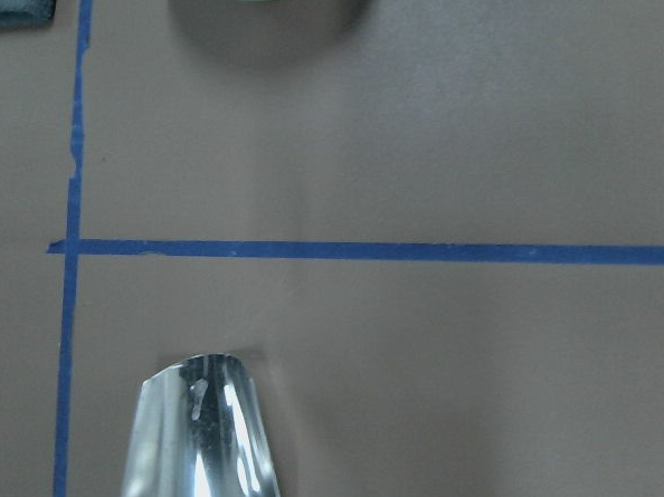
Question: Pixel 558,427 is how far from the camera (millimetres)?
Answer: 277 millimetres

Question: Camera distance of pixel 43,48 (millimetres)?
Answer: 352 millimetres

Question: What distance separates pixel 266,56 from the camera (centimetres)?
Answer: 32.0 centimetres

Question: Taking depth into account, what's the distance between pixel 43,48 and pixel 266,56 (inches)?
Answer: 6.4 inches

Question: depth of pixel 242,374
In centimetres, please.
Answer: 30.8 centimetres

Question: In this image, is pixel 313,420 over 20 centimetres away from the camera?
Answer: yes

